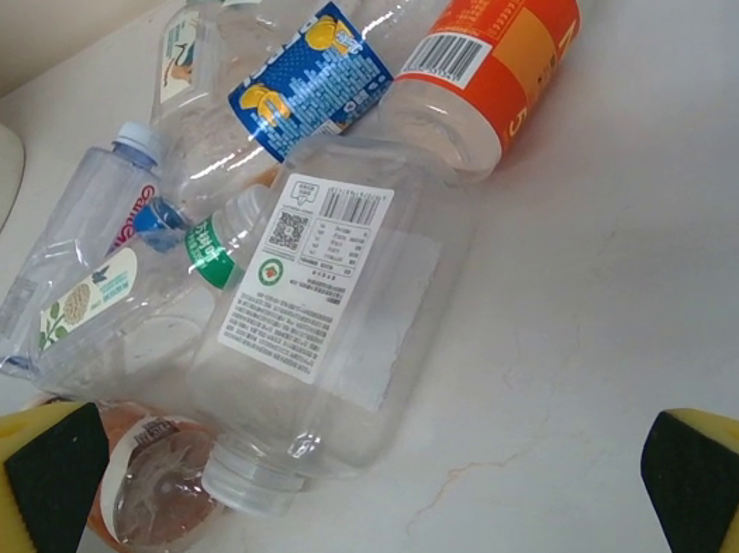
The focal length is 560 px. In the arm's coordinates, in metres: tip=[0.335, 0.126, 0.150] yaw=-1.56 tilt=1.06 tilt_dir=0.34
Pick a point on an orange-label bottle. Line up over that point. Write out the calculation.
Orange-label bottle: at (501, 38)
Spot straight below the gripper: (559, 490)
Offset right in the image ≈ 0.016 m, after correcting for the viewing angle (in raw pixels, the point is left of the landing spot)
Offset up in the image ≈ 0.164 m
Image right, in the arm's axes = (cos(yaw), sin(yaw)) = (cos(-1.56), sin(-1.56)) = (0.011, -1.000)
Image up, in the arm's axes = (-sin(yaw), cos(yaw)) = (1.000, 0.011)
Move = offset right × image right + offset up × image up = 0.016 × (0.011, -1.000) + 0.164 × (1.000, 0.011) = (0.164, -0.014) m
Goal = tip + move = (0.335, 0.126) + (0.164, -0.014) = (0.499, 0.112) m
Length of the move = √(0.164² + (-0.014)²) = 0.165 m
Lined up before the move (within 0.02 m)? 0.165 ≥ 0.02, so no
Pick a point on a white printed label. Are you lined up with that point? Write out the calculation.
White printed label: at (304, 270)
Spot straight below the gripper: (559, 490)
Offset right in the image ≈ -0.082 m
Offset up in the image ≈ 0.085 m
Image right, in the arm's axes = (cos(yaw), sin(yaw)) = (cos(-1.56), sin(-1.56)) = (0.011, -1.000)
Image up, in the arm's axes = (-sin(yaw), cos(yaw)) = (1.000, 0.011)
Move = offset right × image right + offset up × image up = -0.082 × (0.011, -1.000) + 0.085 × (1.000, 0.011) = (0.084, 0.083) m
Goal = tip + move = (0.335, 0.126) + (0.084, 0.083) = (0.419, 0.209) m
Length of the move = √(0.084² + 0.083²) = 0.118 m
Lined up (within 0.02 m)? 0.118 ≥ 0.02, so no
